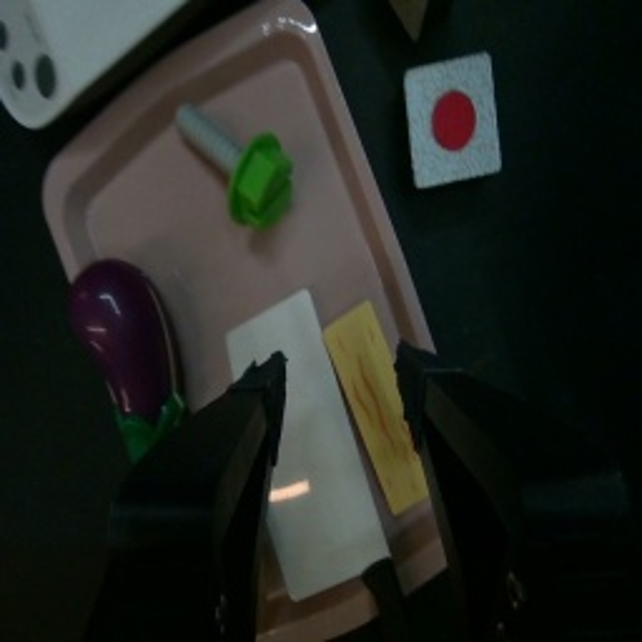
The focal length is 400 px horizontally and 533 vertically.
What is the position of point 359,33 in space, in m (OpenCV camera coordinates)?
(0.020, -0.108, 0.196)

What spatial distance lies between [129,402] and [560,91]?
9.25 inches

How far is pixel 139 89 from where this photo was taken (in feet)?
0.629

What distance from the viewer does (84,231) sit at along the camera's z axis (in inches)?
8.27

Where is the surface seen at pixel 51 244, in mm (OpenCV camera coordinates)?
(-150, -32, 217)

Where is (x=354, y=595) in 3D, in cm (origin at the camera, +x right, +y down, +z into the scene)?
(1.7, 10.3, 19.7)

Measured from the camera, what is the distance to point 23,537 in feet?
0.765

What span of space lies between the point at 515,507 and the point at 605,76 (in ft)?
0.624

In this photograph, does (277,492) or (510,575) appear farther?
(277,492)

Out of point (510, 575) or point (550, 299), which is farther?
point (550, 299)

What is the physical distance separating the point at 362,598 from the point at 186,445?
0.147 metres

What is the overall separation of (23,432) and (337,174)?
213mm

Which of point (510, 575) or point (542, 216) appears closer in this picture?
point (510, 575)

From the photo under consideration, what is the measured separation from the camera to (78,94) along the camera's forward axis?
0.577ft

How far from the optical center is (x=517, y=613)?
0.241 ft

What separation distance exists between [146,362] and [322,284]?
0.294 feet

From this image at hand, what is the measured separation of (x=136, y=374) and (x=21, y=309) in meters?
0.098

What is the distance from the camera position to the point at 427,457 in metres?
0.119

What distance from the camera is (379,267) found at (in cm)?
19.8

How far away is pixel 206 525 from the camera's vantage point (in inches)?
2.76

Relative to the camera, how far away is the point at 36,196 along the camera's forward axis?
218mm
